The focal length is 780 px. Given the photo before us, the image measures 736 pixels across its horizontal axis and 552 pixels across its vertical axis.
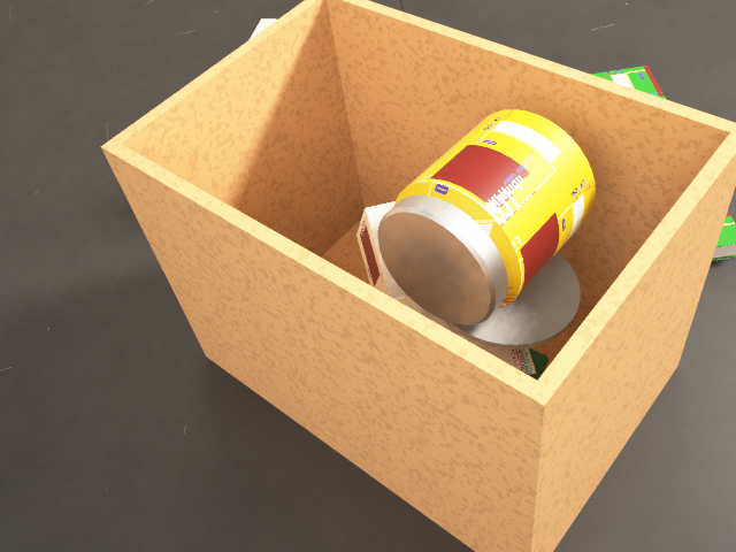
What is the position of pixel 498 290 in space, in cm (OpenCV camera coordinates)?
(6.5, 0.7, 38.8)

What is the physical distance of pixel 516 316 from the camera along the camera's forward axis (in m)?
0.441

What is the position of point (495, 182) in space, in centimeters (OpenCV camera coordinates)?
(6.4, -4.7, 39.2)

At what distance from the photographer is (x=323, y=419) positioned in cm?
52.4

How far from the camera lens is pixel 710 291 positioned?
0.603 metres

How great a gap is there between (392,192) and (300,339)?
232mm

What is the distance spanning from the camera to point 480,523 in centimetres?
45.5

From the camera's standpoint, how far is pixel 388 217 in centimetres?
40.6

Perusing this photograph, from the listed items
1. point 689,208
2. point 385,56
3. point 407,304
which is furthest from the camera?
point 385,56

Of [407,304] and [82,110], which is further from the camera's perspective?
[82,110]

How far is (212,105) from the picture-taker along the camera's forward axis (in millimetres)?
499

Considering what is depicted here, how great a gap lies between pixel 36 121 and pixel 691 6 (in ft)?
2.411

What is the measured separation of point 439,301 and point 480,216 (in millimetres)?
61

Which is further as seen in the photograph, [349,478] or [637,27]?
[637,27]

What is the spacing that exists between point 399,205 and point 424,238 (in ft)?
0.072

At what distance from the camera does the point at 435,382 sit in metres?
0.365

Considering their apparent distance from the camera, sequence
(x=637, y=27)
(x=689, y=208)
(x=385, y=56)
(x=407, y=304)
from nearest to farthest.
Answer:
(x=689, y=208)
(x=407, y=304)
(x=385, y=56)
(x=637, y=27)

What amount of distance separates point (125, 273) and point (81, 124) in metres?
0.245

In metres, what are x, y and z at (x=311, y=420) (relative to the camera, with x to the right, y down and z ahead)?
(-0.040, 0.102, 0.546)

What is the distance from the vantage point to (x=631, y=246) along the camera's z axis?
501 millimetres

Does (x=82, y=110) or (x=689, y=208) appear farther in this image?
(x=82, y=110)

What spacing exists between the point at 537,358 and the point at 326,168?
226 millimetres

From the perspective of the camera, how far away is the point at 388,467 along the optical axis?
500 mm
